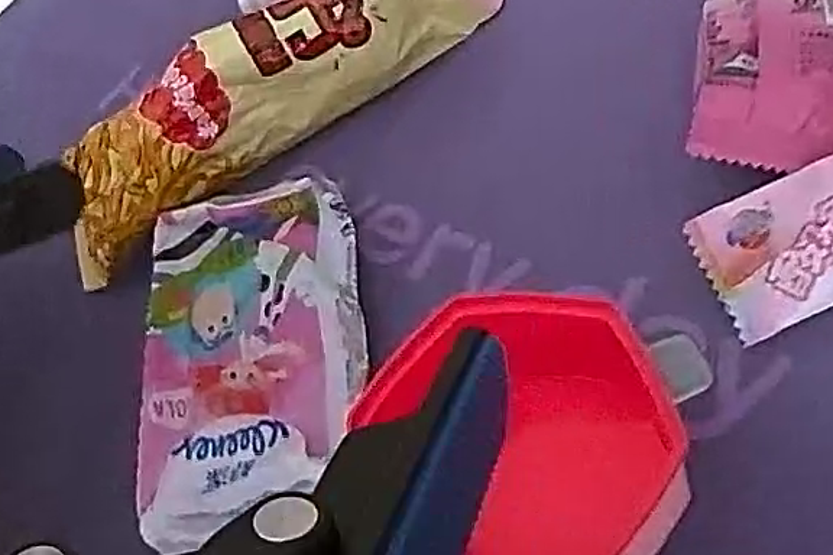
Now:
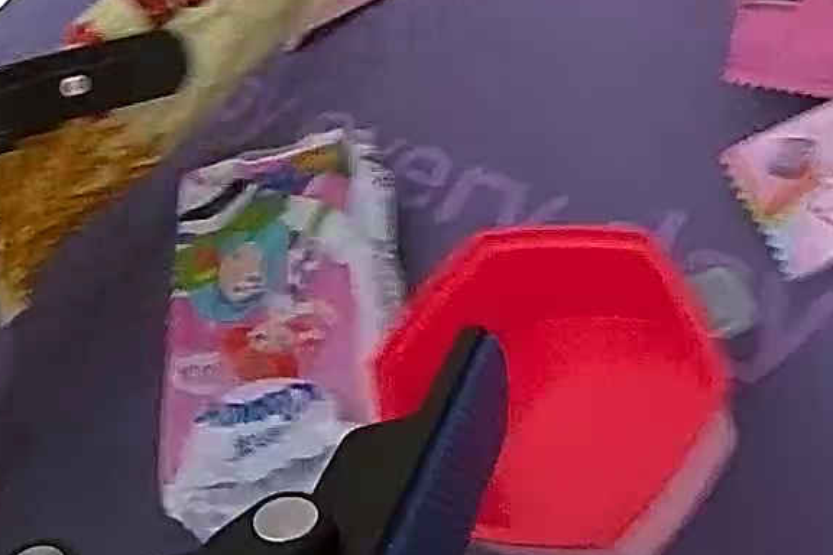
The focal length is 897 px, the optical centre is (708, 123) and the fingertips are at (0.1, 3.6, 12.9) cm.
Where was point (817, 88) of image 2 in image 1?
[776, 163]
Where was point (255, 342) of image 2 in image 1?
[227, 379]
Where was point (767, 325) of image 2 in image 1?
[722, 390]
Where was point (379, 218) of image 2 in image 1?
[344, 266]
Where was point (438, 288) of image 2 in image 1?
[407, 343]
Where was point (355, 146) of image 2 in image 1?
[322, 195]
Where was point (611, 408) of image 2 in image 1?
[575, 465]
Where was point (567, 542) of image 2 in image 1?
out of view
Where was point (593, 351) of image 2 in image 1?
[559, 410]
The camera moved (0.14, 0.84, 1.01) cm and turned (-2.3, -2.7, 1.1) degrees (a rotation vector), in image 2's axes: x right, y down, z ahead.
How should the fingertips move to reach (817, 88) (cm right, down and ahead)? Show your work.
Same point in image 1: (776, 163)
Lens distortion: small
With the camera's turn undone = (776, 163) rotated by (2.3, 2.7, -1.1) degrees = (819, 125)
Parallax in y = 125 - 88 = 37 px
Pixels from centre = 125 - 123 = 2 px
Depth = (focal length × move down - pixels from centre × move ahead) / parallax = (897 × 0.84 - 2 × 1.01) / 37 = (753.48 - 2.02) / 37 = 751.46 / 37 = 20.3 cm
Right of the camera = (x - centre x) × depth / focal length = (817 - 708) × 20.3 / 897 = 2.5 cm
Down from the camera = (y - centre y) × depth / focal length = (88 - 123) × 20.3 / 897 = -0.8 cm
Offset = (right, down, depth) - fingertips = (2.5, -0.8, 20.3) - (0.1, 3.6, 12.9) = (2.4, -4.4, 7.4) cm
Between the fingers? no
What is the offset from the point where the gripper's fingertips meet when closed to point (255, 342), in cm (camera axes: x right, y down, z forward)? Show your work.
Same point in image 1: (227, 379)
Lens distortion: too large to triangulate
Depth ≈ 19.3 cm
Right of the camera ≈ -11.0 cm
Down from the camera ≈ 5.3 cm
Offset = (right, down, depth) - fingertips = (-11.0, 5.3, 19.3) - (0.1, 3.6, 12.9) = (-11.1, 1.7, 6.4) cm
Between the fingers? no
